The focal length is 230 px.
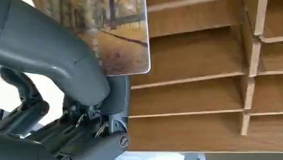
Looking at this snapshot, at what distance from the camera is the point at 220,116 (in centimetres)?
18.7

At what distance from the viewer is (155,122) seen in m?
0.20

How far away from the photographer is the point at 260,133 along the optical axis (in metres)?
0.17

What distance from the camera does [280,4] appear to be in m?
0.13

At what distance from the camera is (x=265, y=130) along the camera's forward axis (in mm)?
172

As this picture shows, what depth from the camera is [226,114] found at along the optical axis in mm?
186

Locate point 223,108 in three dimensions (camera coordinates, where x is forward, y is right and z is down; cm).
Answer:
(16.4, 5.4, 1.9)

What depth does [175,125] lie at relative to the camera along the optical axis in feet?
0.65

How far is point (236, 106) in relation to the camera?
0.527 ft

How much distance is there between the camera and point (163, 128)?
0.20 m
